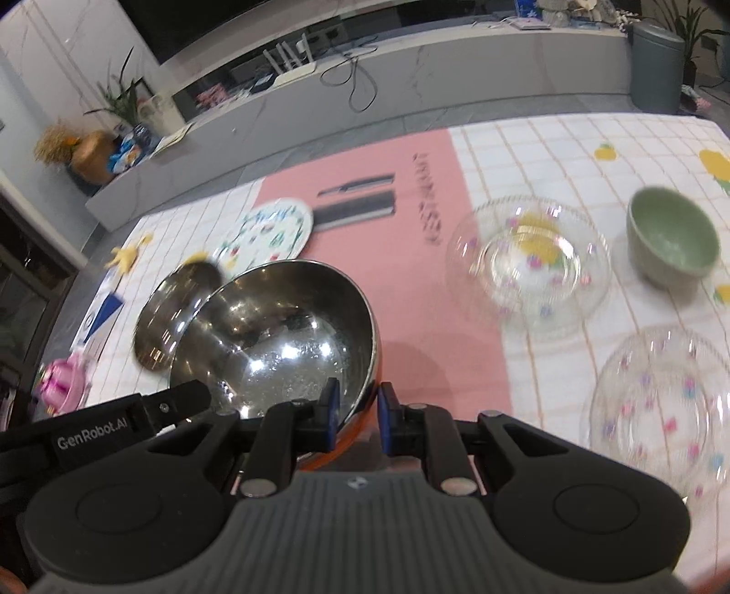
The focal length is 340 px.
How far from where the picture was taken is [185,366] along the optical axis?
17.5 cm

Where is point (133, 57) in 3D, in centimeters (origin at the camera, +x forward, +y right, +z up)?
(108.9, -115.1, 127.5)

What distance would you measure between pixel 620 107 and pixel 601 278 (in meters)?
1.363

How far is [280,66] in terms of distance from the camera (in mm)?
1233

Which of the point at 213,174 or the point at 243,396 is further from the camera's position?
the point at 213,174

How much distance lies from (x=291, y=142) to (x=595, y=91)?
1392 mm

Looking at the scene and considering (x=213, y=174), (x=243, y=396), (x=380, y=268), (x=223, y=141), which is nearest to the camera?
(x=243, y=396)

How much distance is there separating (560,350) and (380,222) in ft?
0.730

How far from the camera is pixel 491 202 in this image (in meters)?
0.322

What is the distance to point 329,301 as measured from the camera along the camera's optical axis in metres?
0.187

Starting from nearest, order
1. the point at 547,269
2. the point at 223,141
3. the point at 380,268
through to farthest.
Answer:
1. the point at 547,269
2. the point at 380,268
3. the point at 223,141

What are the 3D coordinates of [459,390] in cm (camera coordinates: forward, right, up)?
(23.8, 7.3, -6.0)

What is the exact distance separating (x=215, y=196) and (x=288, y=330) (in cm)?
45.6

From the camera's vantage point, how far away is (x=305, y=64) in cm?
121.1

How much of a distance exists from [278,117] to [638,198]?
1.417 meters

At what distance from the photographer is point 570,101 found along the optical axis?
3.323 ft

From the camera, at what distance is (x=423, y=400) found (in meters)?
0.243

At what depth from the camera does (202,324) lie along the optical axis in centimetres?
18.8

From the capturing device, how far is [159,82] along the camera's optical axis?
50.00 inches

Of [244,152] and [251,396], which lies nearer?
[251,396]

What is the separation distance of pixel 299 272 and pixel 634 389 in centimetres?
24.7

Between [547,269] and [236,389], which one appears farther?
[547,269]

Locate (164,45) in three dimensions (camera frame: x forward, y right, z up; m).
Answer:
(1.027, -0.901, 1.210)
